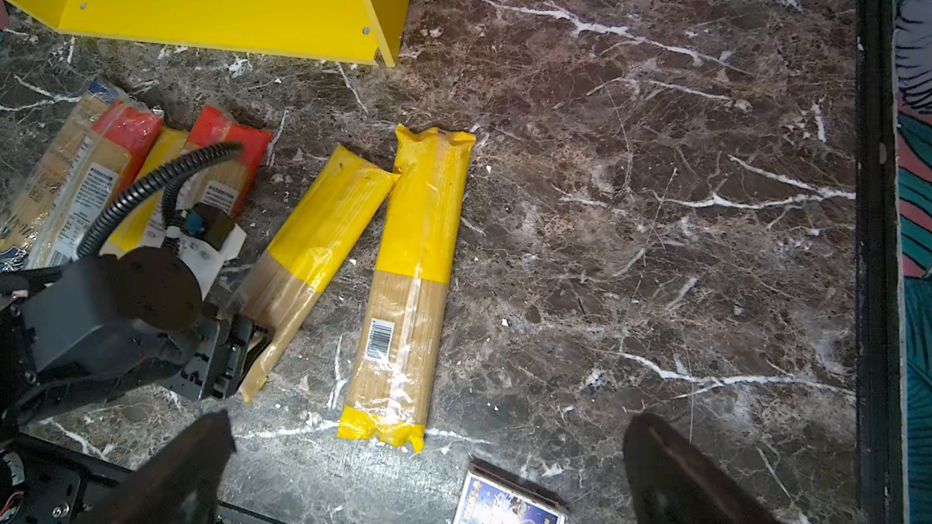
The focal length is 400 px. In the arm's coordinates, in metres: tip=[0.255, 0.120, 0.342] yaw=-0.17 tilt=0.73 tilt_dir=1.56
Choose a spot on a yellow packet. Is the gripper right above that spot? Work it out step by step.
Yellow packet: pixel (396, 359)
Spot straight below the gripper: (471, 344)
Gap right in the image ~ -0.073 m
Gap up in the image ~ -0.014 m
Image right, in the arm's axes = (cos(yaw), sin(yaw)) = (cos(-0.17), sin(-0.17)) = (0.986, -0.169)
Image up, in the arm's axes = (-sin(yaw), cos(yaw)) = (0.169, 0.986)
Move = gap right * image right + gap up * image up = -0.073 * (0.986, -0.169) + (-0.014) * (0.169, 0.986) = (-0.074, -0.001) m
New position = tip + move = (0.255, 0.120) + (-0.074, -0.001) = (0.181, 0.119) m
Distance to move = sqrt((-0.074)**2 + (-0.001)**2) = 0.074 m
Lined up (within 0.02 m)? 0.074 >= 0.02, so no
